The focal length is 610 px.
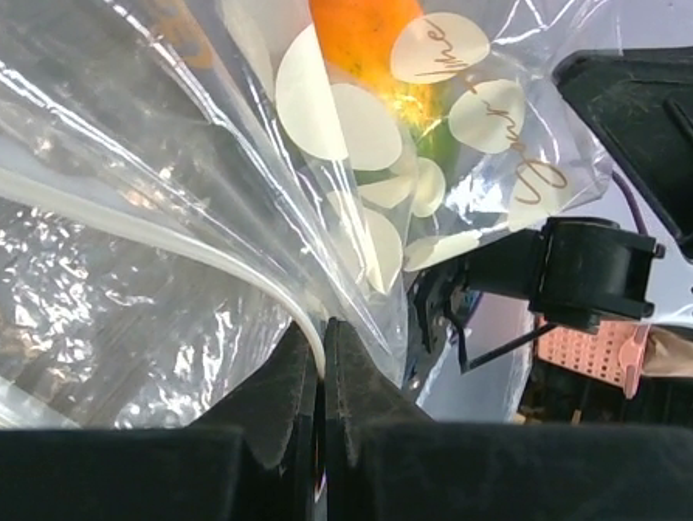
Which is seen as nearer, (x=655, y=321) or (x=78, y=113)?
(x=78, y=113)

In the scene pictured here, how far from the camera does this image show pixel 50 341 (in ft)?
0.600

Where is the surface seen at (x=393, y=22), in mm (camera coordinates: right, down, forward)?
(14, -72, 184)

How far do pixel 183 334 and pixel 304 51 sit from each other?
132 mm

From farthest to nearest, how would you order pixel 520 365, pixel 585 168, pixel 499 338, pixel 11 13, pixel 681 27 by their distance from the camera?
pixel 520 365 > pixel 499 338 > pixel 681 27 > pixel 585 168 > pixel 11 13

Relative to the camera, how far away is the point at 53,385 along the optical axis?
0.186m

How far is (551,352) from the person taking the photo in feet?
3.679

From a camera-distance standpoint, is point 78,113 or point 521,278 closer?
point 78,113

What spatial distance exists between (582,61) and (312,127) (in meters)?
0.100

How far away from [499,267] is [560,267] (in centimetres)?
5.1

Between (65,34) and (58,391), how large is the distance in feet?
0.354

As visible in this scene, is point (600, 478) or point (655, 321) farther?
point (655, 321)

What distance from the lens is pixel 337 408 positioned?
0.088 m

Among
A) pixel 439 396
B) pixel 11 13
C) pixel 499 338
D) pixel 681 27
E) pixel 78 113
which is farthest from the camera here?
pixel 499 338

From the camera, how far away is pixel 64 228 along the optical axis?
0.181 m

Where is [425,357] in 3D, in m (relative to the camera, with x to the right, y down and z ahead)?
(0.066, 0.082, 0.516)

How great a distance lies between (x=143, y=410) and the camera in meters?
0.224

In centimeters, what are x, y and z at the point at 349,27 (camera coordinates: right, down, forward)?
(0.1, -7.0, 18.3)

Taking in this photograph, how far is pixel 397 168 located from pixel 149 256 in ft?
0.305

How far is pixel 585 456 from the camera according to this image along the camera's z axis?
1.35 inches

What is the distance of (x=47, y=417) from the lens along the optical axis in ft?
0.608

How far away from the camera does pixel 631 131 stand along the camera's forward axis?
21.2 centimetres

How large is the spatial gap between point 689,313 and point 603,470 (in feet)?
1.642
